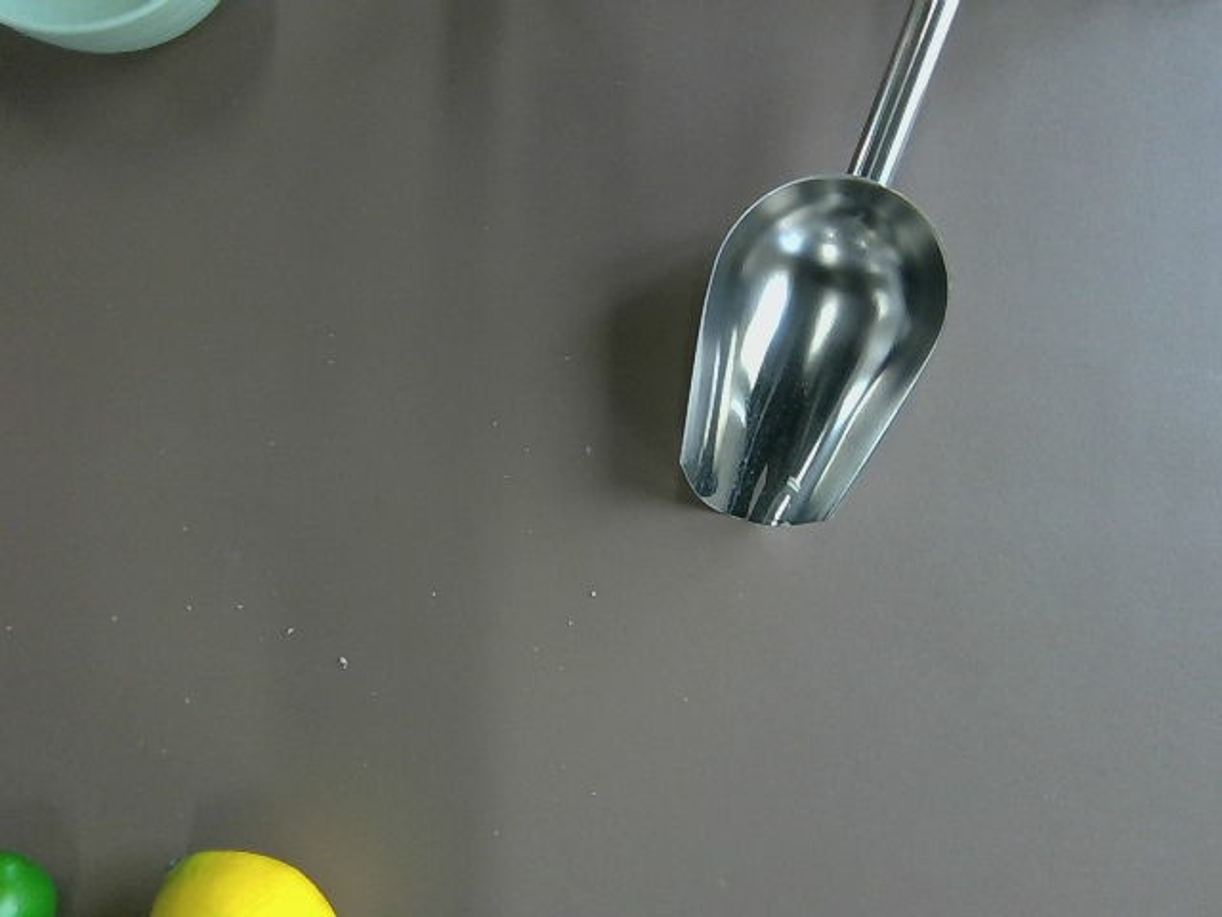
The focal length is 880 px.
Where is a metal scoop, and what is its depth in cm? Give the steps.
Position in the image: (820, 354)
Edge pixels: (728, 233), (946, 282)
Size in pixels = sqrt((946 - 728)^2 + (282 - 233)^2) = 223 px
True size: about 9.0 cm
Distance from the camera = focal length * true size / size in pixels = 880 * 9.0 / 223 = 35.5 cm
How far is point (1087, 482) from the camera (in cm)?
39.6
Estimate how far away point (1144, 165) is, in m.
0.403
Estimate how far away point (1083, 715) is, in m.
0.392
